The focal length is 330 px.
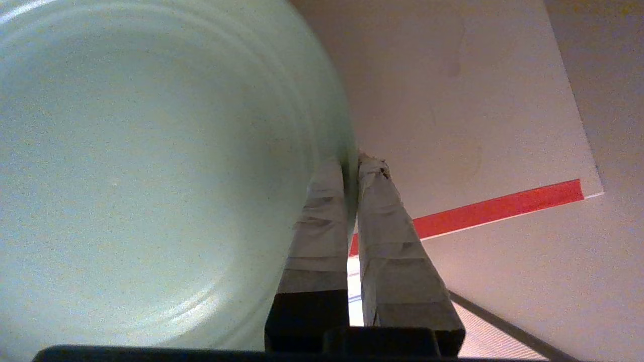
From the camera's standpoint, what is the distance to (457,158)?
152 mm

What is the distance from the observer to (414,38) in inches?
6.13

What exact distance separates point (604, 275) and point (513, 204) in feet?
0.207

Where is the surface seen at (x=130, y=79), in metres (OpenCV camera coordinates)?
(-0.084, -0.045, 0.142)

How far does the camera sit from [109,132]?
5.63 inches

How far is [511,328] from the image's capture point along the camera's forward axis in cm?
25.4

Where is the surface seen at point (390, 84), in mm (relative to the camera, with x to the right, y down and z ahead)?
(32, -47, 153)

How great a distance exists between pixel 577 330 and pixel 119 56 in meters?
0.279

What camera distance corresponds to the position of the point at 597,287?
165 millimetres

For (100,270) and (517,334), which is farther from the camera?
(517,334)

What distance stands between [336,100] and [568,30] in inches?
4.48

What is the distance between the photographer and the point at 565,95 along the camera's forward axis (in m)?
0.154

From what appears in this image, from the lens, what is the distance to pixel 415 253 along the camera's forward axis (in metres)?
0.083

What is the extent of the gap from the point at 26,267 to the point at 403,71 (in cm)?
19.4

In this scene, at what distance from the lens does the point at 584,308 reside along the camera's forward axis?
0.177 meters

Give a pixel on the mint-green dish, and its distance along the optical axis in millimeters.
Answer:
[151, 166], 145 millimeters
